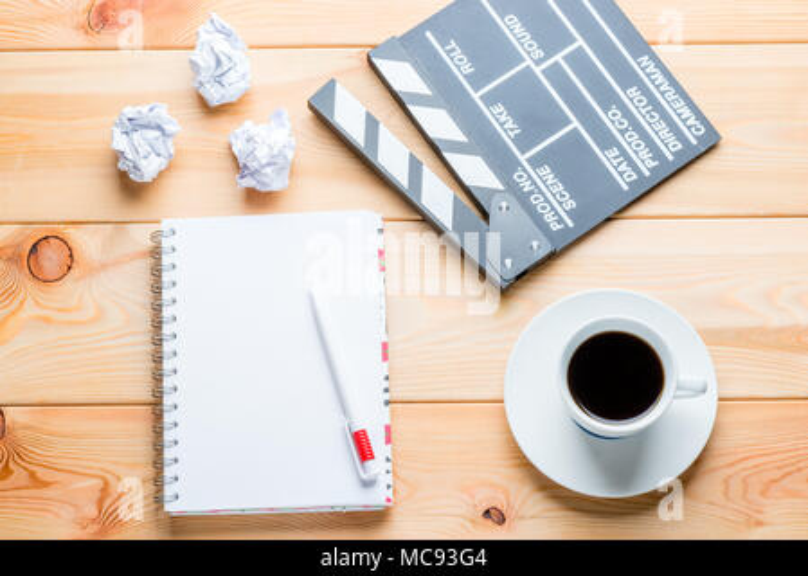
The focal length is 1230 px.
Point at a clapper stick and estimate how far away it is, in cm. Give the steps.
Position in the image: (434, 195)
Edge pixels: (314, 96), (531, 267)
Size in pixels = √((531 − 314)² + (267 − 96)²) = 276 px
Physical size ≈ 19.9 cm
Distance from the camera = focal length × physical size / size in pixels = 1230 × 19.9 / 276 = 88.7 cm
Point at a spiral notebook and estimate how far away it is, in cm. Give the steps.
Position in the image: (269, 364)
Edge pixels: (265, 512), (272, 216)
Size in pixels = √((272 − 265)² + (512 − 216)²) = 296 px
Physical size ≈ 21.1 cm
Distance from the camera = focal length × physical size / size in pixels = 1230 × 21.1 / 296 = 87.7 cm
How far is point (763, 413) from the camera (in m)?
0.869
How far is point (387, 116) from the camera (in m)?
0.910
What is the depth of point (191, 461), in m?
0.873
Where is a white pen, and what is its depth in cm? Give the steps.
Position in the image: (346, 391)
Edge pixels: (314, 290), (373, 481)
Size in pixels = √((373 − 314)² + (481 − 290)²) = 200 px
Physical size ≈ 14.0 cm
Distance from the camera = focal length × physical size / size in pixels = 1230 × 14.0 / 200 = 86.1 cm
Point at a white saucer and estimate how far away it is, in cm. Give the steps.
Position in the image: (587, 449)
Edge pixels: (515, 348), (697, 456)
Size in pixels = √((697 − 515)² + (456 − 348)²) = 212 px
Physical size ≈ 14.6 cm
Distance from the camera = focal length × physical size / size in pixels = 1230 × 14.6 / 212 = 84.7 cm
